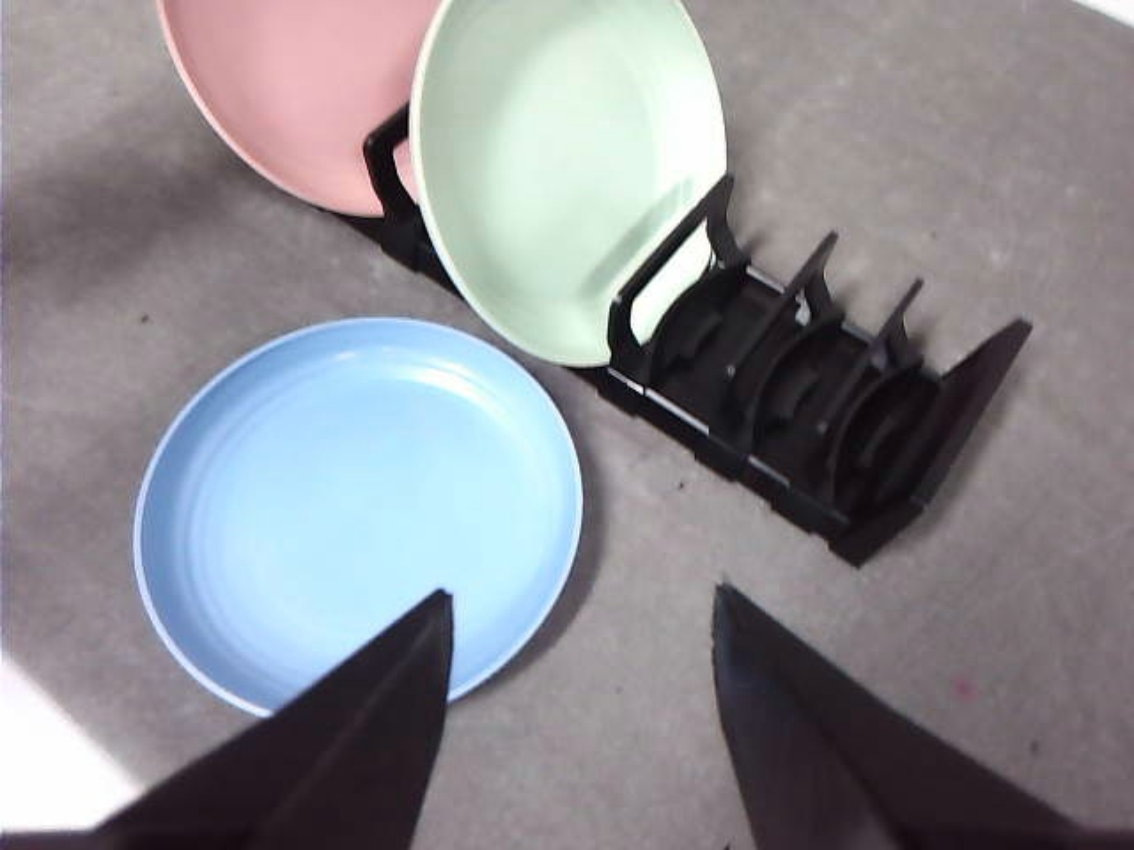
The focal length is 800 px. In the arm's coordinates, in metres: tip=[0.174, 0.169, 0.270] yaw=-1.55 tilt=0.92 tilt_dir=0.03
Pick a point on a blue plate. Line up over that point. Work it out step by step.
Blue plate: pixel (367, 464)
Spot straight below the gripper: (579, 803)
Offset right in the image ≈ -0.107 m
Offset up in the image ≈ 0.149 m
Image right, in the arm's axes = (cos(yaw), sin(yaw)) = (cos(-1.55), sin(-1.55)) = (0.021, -1.000)
Image up, in the arm's axes = (-sin(yaw), cos(yaw)) = (1.000, 0.021)
Move = offset right × image right + offset up × image up = -0.107 × (0.021, -1.000) + 0.149 × (1.000, 0.021) = (0.147, 0.110) m
Target = tip + move = (0.174, 0.169) + (0.147, 0.110) = (0.321, 0.279) m
Length of the move = √(0.147² + 0.110²) = 0.184 m
Already lined up (within 0.02 m)? 0.184 ≥ 0.02, so no
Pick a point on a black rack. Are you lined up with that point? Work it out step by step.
Black rack: pixel (828, 417)
Spot straight below the gripper: (579, 803)
Offset right in the image ≈ 0.105 m
Offset up in the image ≈ 0.143 m
Image right, in the arm's axes = (cos(yaw), sin(yaw)) = (cos(-1.55), sin(-1.55)) = (0.021, -1.000)
Image up, in the arm's axes = (-sin(yaw), cos(yaw)) = (1.000, 0.021)
Move = offset right × image right + offset up × image up = 0.105 × (0.021, -1.000) + 0.143 × (1.000, 0.021) = (0.145, -0.102) m
Target = tip + move = (0.174, 0.169) + (0.145, -0.102) = (0.319, 0.067) m
Length of the move = √(0.145² + (-0.102)²) = 0.177 m
Lined up (within 0.02 m)? 0.177 ≥ 0.02, so no
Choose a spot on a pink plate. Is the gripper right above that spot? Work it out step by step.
Pink plate: pixel (293, 78)
Spot straight below the gripper: (579, 803)
Offset right in the image ≈ -0.157 m
Offset up in the image ≈ 0.341 m
Image right, in the arm's axes = (cos(yaw), sin(yaw)) = (cos(-1.55), sin(-1.55)) = (0.021, -1.000)
Image up, in the arm's axes = (-sin(yaw), cos(yaw)) = (1.000, 0.021)
Move = offset right × image right + offset up × image up = -0.157 × (0.021, -1.000) + 0.341 × (1.000, 0.021) = (0.338, 0.164) m
Target = tip + move = (0.174, 0.169) + (0.338, 0.164) = (0.512, 0.333) m
Length of the move = √(0.338² + 0.164²) = 0.376 m
Lined up (within 0.02 m)? 0.376 ≥ 0.02, so no
